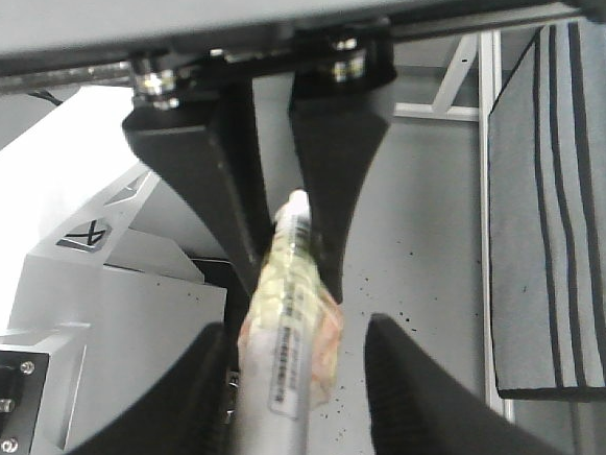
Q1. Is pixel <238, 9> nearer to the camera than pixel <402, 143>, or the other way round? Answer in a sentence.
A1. Of the two, pixel <402, 143> and pixel <238, 9>, the one nearest the camera is pixel <238, 9>.

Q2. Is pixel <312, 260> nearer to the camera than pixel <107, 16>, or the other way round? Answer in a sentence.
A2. Of the two, pixel <107, 16> and pixel <312, 260>, the one nearest the camera is pixel <107, 16>.

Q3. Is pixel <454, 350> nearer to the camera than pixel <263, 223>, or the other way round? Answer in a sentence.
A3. Of the two, pixel <263, 223> and pixel <454, 350>, the one nearest the camera is pixel <263, 223>.

